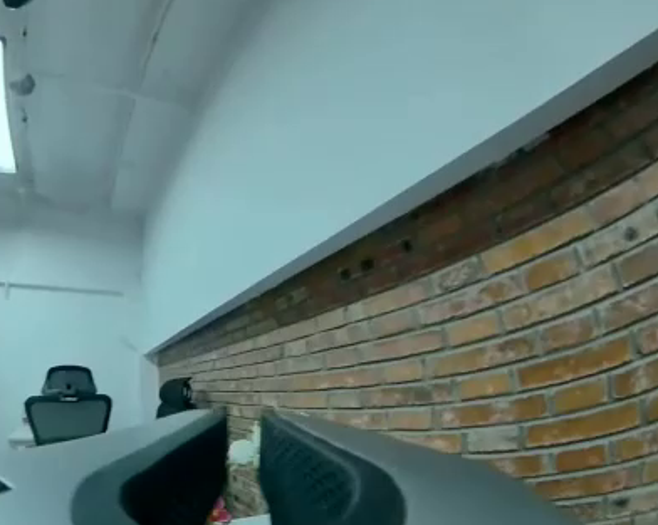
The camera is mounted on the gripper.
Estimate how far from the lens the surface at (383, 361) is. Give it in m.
About 0.645 m.
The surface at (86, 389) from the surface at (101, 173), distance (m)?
Somewhere around 2.246 m.
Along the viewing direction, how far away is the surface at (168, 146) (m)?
Estimated at 1.907 m.
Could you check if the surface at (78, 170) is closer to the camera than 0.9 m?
No
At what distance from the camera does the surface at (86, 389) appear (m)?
Approximately 0.918 m.
